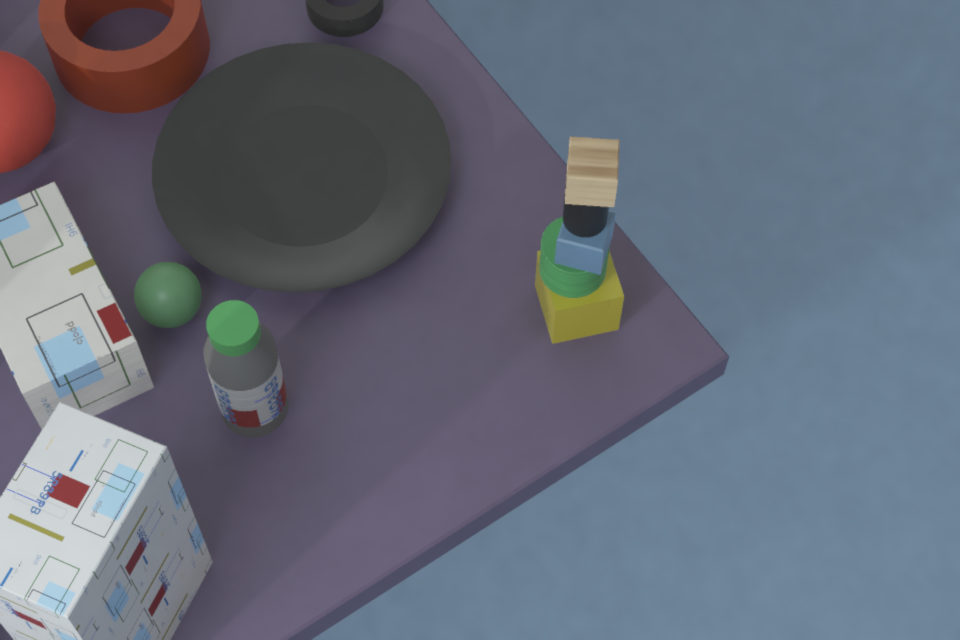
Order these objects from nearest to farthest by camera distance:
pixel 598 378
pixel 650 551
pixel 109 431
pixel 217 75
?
pixel 109 431, pixel 598 378, pixel 217 75, pixel 650 551

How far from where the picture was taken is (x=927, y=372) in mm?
1855

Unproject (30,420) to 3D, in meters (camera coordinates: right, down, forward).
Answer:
(-0.284, 0.064, 1.038)

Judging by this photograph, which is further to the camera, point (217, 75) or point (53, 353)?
point (217, 75)

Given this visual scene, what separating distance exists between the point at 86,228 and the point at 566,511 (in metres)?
0.804

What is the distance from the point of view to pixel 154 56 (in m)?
1.115

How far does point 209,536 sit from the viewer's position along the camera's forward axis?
1002 mm

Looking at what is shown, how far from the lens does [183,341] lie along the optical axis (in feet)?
3.496

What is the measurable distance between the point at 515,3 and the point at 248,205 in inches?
41.87

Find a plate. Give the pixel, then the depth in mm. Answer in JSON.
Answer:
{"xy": [301, 167], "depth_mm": 1125}

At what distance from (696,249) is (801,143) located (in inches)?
8.04

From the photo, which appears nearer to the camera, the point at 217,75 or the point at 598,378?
the point at 598,378

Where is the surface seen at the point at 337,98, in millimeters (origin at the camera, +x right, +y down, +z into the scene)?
(-100, -155, 1149)

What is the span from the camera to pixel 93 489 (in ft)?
2.722

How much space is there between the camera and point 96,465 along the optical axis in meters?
0.836

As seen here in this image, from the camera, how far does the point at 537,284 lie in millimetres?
1075

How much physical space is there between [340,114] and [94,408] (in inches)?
10.70

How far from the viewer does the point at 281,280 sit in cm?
106.8
